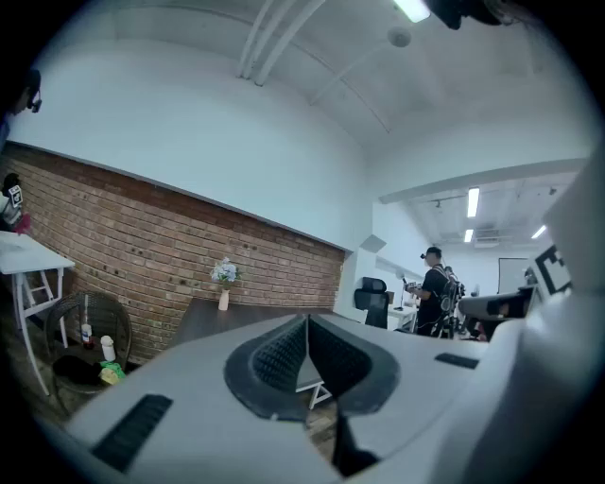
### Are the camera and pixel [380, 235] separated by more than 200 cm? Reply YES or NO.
NO

